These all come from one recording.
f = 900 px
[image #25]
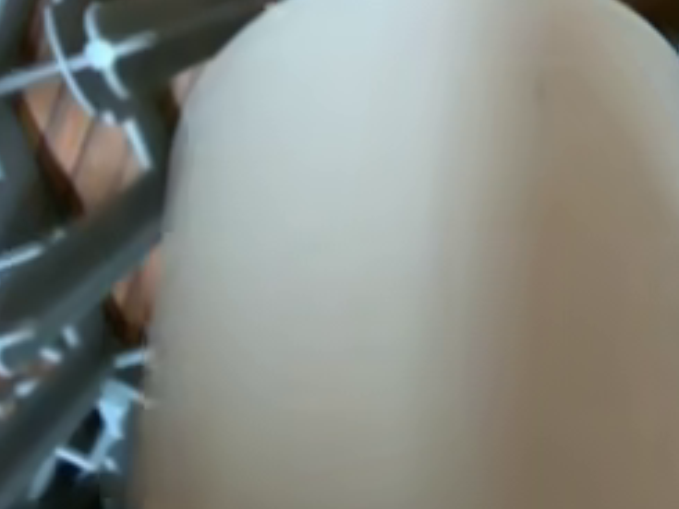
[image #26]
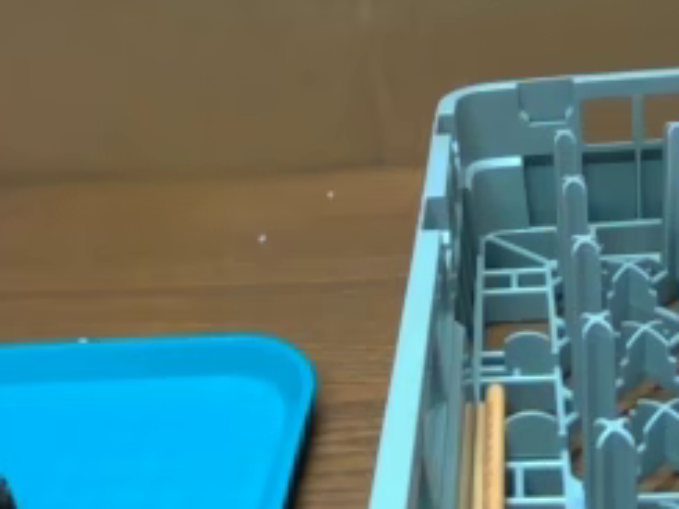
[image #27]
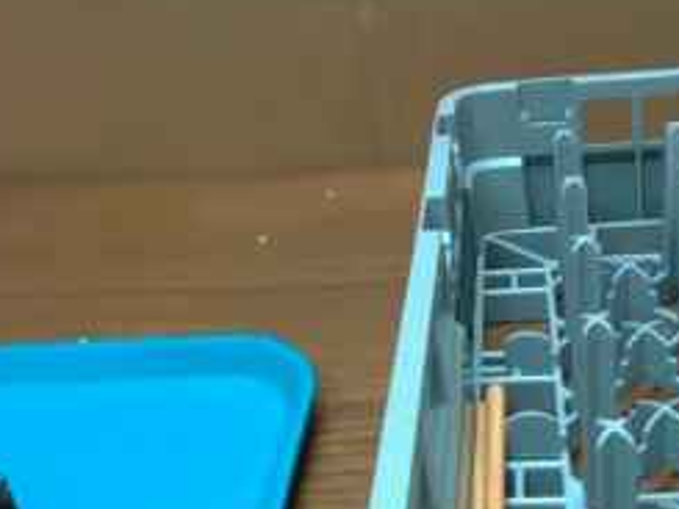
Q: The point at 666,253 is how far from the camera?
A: 437mm
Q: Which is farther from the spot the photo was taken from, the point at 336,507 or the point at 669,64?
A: the point at 669,64
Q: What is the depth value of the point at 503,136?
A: 469mm
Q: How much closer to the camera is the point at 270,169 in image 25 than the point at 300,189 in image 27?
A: 551mm
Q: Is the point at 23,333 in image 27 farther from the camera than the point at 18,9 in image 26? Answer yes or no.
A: no
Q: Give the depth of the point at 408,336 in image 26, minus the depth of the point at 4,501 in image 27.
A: 177mm
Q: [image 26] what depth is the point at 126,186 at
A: 691mm
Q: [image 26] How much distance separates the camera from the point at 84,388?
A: 459mm
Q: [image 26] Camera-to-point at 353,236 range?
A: 564mm
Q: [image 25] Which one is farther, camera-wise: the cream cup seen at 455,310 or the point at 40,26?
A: the point at 40,26
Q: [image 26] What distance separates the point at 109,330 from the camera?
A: 510mm
